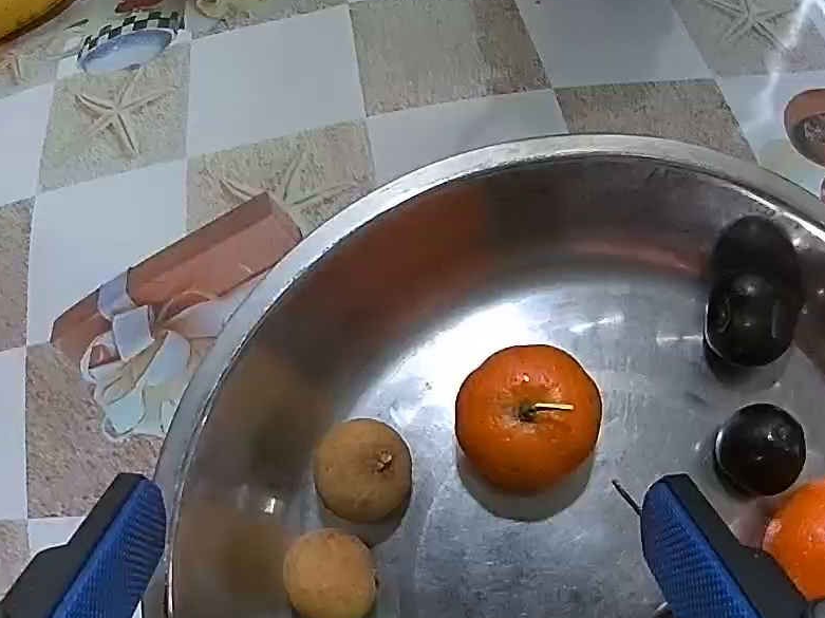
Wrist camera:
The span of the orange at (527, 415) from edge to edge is 3.6cm.
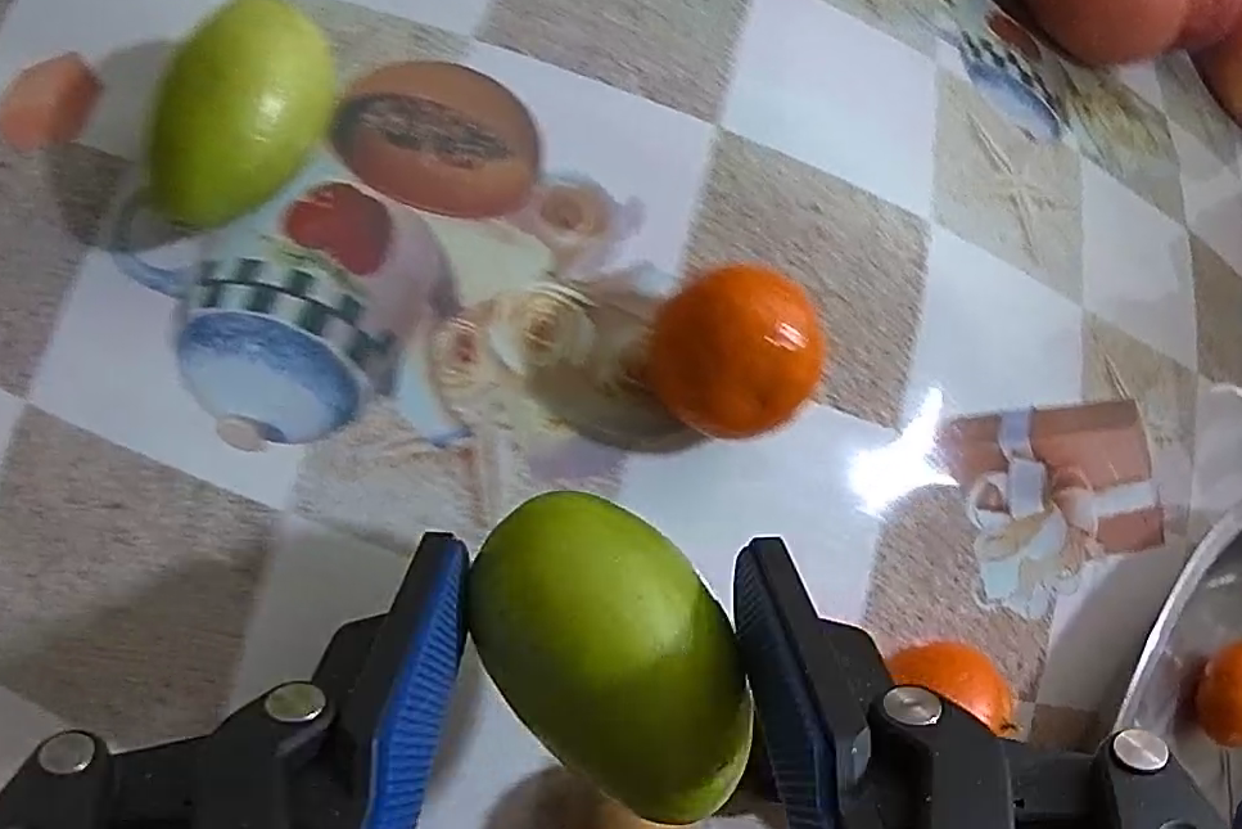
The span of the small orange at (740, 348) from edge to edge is 3.7cm.
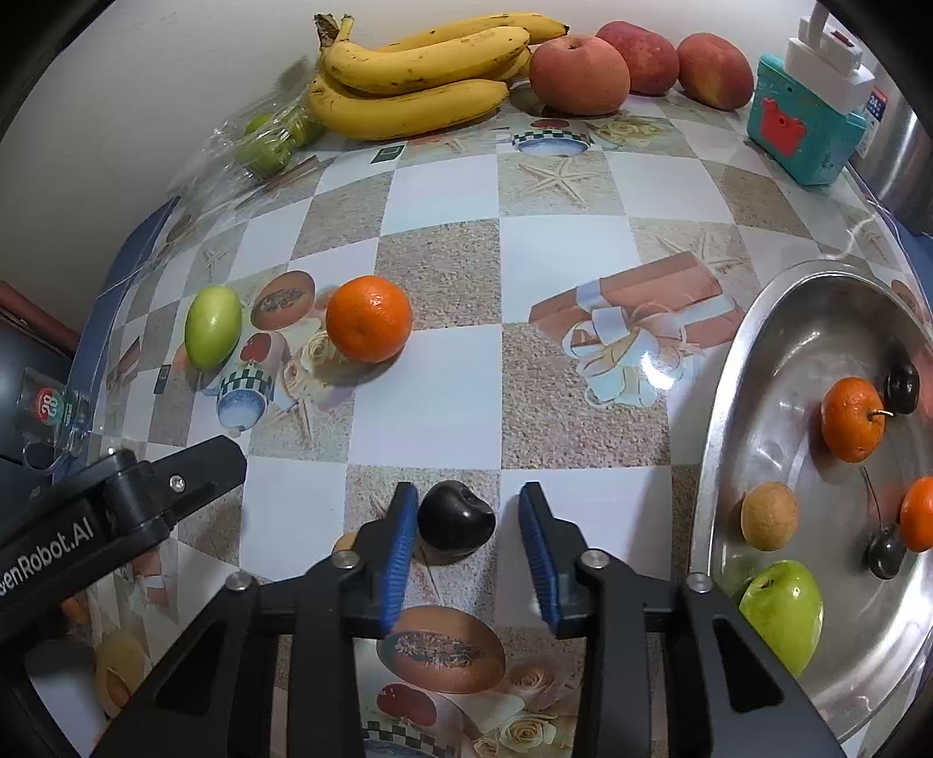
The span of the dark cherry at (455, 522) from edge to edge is 2.6cm.
